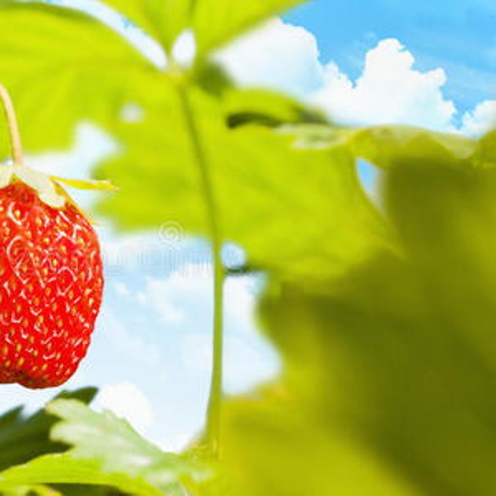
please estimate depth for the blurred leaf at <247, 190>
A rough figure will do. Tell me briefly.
Approximately 0.27 meters.
